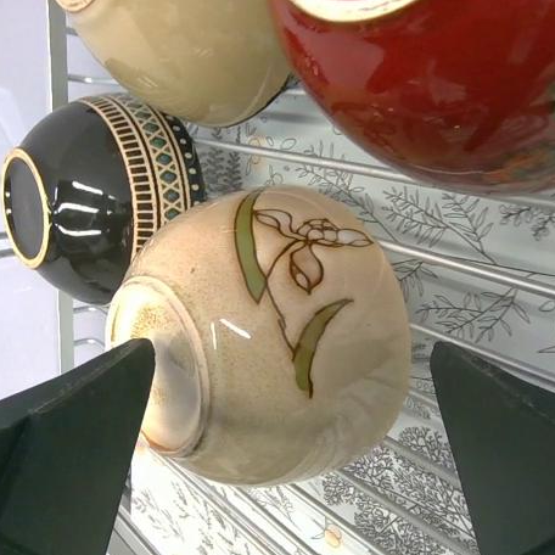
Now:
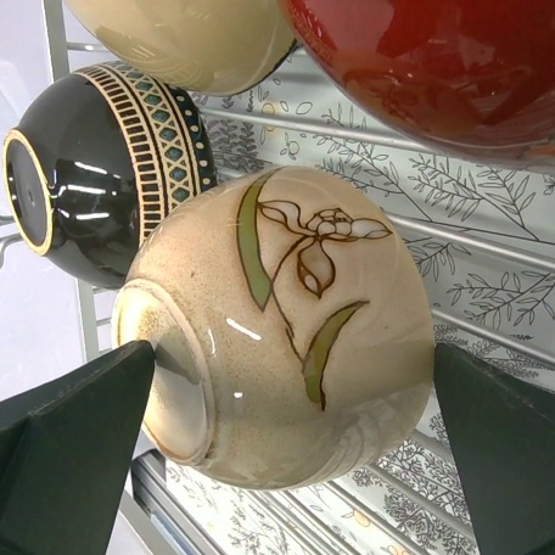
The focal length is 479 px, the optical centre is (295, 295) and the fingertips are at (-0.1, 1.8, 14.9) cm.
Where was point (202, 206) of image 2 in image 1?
[200, 213]
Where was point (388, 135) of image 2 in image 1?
[366, 166]
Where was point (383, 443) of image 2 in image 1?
[354, 447]
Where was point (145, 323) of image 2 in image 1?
[141, 320]
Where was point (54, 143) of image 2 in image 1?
[55, 162]
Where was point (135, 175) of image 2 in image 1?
[132, 195]
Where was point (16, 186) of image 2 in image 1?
[12, 202]
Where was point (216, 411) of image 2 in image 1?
[210, 398]
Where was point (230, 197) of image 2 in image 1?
[227, 205]
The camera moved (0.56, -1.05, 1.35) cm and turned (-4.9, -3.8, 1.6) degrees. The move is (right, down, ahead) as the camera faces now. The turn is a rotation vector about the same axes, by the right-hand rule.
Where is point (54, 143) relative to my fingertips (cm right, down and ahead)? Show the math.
Same point in image 1: (55, 162)
Lens distortion: small
Corrected for the turn = (55, 162) rotated by (4.9, 3.8, -1.6) degrees = (84, 128)
Shift in x = 84 - 54 = 30 px
Pixels from centre = 84 - 295 = -211 px
Depth = (focal length × move right - pixels from centre × move ahead) / shift = (479 × 0.56 - (-211) × 1.35) / 30 = (268.24 - (-284.85)) / 30 = 553.09 / 30 = 18.4 cm
Right of the camera ≈ -9.4 cm
Down from the camera ≈ -5.9 cm
Offset = (right, down, depth) - fingertips = (-9.4, -5.9, 18.4) - (-0.1, 1.8, 14.9) = (-9.3, -7.7, 3.5) cm
Between the fingers? no
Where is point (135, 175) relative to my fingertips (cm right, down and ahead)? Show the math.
Same point in image 1: (132, 195)
Lens distortion: small
Corrected for the turn = (132, 195) rotated by (4.9, 3.8, -1.6) degrees = (160, 158)
Shift in x = 160 - 135 = 25 px
Pixels from centre = 160 - 295 = -135 px
Depth = (focal length × move right - pixels from centre × move ahead) / shift = (479 × 0.56 - (-135) × 1.35) / 25 = (268.24 - (-182.25)) / 25 = 450.49 / 25 = 18.0 cm
Right of the camera = (x - centre x) × depth / focal length = (135 - 295) × 18.0 / 479 = -6.0 cm
Down from the camera = (y - centre y) × depth / focal length = (175 - 295) × 18.0 / 479 = -4.5 cm
Offset = (right, down, depth) - fingertips = (-6.0, -4.5, 18.0) - (-0.1, 1.8, 14.9) = (-5.9, -6.3, 3.1) cm
Between the fingers? no
